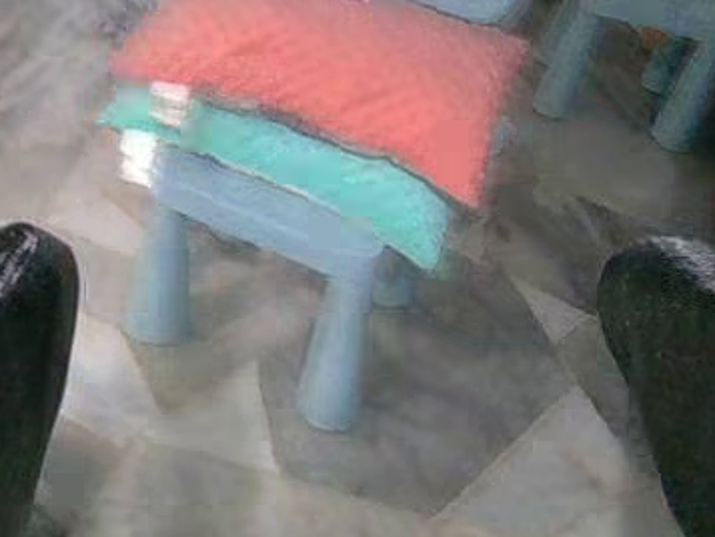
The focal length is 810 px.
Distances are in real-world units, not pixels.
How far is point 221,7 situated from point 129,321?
44.9 cm

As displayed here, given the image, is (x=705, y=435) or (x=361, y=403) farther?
(x=361, y=403)

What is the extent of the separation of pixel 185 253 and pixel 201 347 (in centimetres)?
16.2

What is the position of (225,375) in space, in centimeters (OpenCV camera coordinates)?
(-17.8, 14.3, 110.6)

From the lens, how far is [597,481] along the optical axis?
1.10 m

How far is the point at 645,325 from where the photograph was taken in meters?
0.10

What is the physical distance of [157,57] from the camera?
2.927 feet

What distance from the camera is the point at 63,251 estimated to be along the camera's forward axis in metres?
0.10

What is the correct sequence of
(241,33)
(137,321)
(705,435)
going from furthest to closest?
1. (137,321)
2. (241,33)
3. (705,435)

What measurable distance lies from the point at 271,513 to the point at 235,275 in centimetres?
39.7

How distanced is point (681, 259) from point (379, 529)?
94.6 cm

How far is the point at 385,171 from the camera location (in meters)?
0.91

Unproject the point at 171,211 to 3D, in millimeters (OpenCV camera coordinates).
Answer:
(-223, -68, 971)

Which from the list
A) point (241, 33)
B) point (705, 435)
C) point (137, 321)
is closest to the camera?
point (705, 435)

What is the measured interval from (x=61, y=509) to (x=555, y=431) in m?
0.64

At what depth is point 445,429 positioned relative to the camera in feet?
3.66

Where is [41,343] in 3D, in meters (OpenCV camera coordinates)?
(-0.034, 0.008, 0.088)

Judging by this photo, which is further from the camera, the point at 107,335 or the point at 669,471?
the point at 107,335

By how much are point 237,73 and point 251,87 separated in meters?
0.02

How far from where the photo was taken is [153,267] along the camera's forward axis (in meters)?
1.03

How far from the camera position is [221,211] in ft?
3.05

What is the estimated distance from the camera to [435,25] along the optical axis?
0.95 meters

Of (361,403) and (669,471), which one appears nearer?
(669,471)
